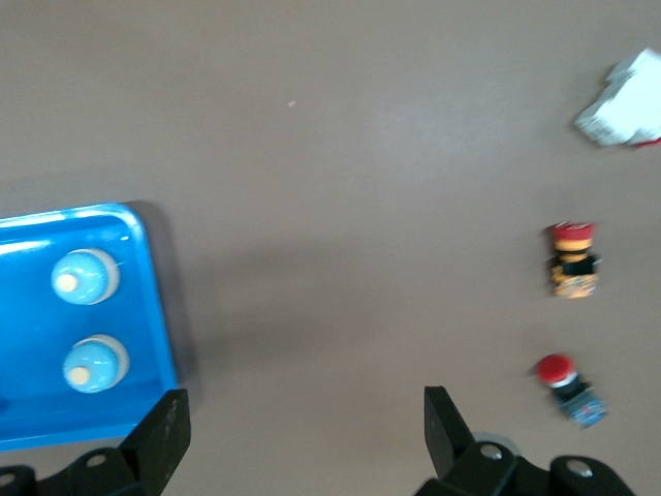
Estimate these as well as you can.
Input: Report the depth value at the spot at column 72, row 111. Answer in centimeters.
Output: 43.7
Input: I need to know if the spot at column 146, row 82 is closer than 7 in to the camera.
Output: No
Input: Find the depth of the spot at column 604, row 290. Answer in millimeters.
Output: 446
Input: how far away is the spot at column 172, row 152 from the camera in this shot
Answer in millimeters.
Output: 440
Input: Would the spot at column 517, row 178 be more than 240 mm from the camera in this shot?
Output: Yes
